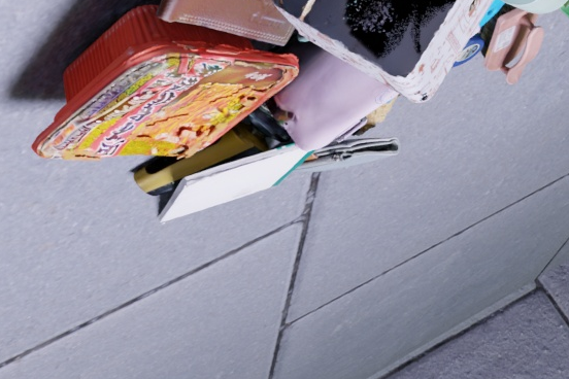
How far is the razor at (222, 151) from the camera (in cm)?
98.3
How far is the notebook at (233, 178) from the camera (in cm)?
102.8
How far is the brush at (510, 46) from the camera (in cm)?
116.1
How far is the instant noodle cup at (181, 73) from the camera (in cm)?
78.0
